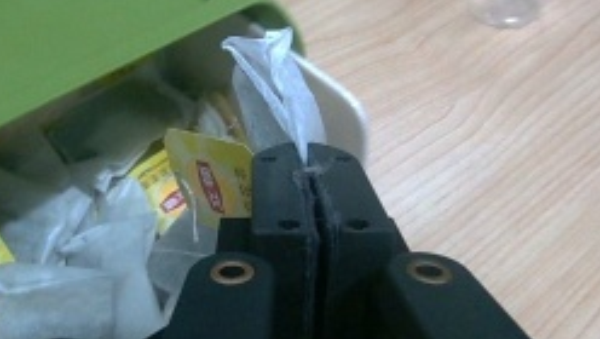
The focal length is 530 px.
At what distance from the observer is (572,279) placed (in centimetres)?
24.7

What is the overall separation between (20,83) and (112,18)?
0.04 meters

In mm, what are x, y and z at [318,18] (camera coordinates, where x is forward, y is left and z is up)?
(363, -11, 103)

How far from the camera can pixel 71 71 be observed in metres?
0.14

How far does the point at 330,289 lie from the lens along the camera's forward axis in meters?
0.08

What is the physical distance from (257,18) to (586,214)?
0.20 meters

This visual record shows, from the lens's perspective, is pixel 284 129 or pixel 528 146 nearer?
pixel 284 129

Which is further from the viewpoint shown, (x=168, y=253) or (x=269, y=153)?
(x=168, y=253)

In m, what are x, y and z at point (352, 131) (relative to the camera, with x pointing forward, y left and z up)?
(0.152, -0.014, 0.011)

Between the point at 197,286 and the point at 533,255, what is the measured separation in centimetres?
22.2

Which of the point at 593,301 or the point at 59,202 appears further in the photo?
the point at 593,301

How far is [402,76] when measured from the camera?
328 millimetres

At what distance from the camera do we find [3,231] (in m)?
0.18

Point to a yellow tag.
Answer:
[209,173]

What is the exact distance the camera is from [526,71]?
1.087 ft

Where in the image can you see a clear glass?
(499, 6)

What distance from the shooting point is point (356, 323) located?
8.4cm

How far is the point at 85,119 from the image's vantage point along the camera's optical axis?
0.688 feet

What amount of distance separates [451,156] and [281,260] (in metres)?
0.23
